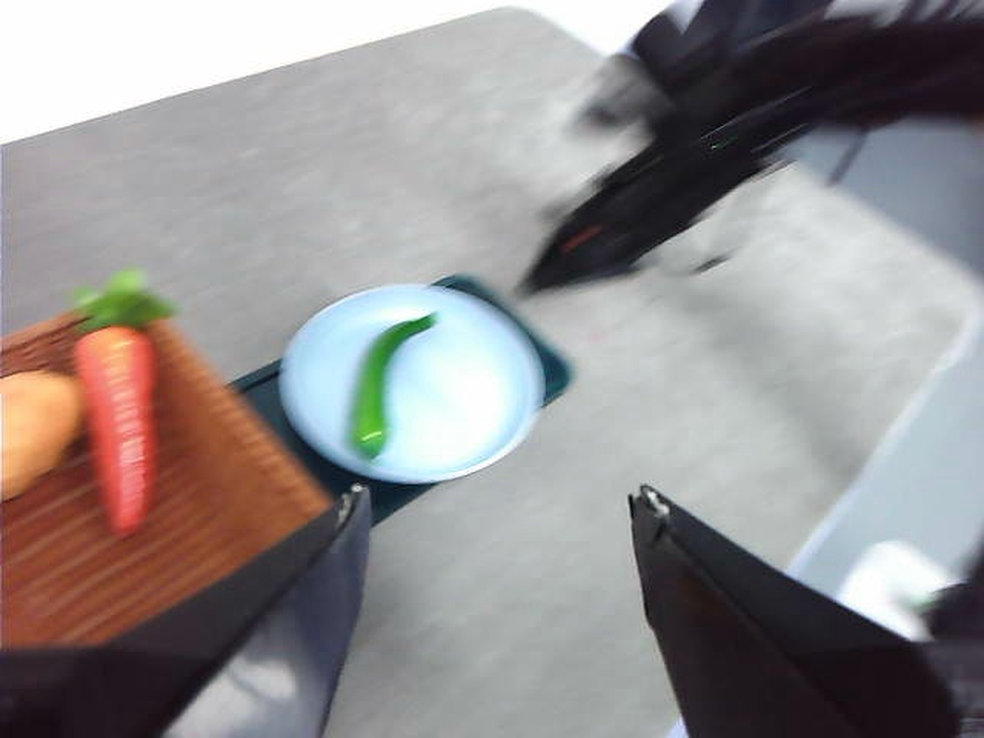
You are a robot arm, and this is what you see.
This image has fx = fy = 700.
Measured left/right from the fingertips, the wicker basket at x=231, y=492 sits 18.5cm to the left.
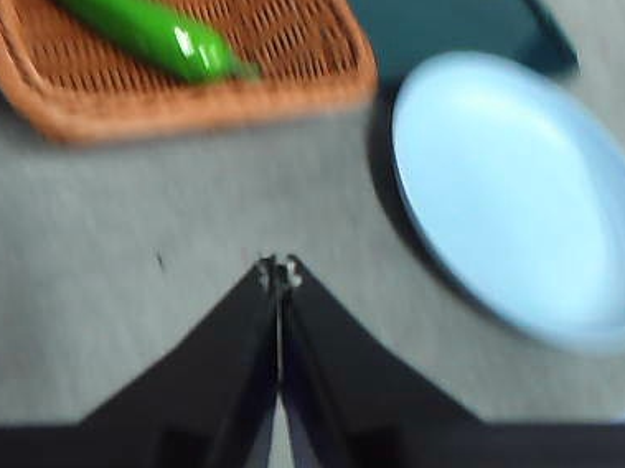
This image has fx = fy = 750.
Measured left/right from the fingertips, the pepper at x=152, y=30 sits 6.3cm to the left.
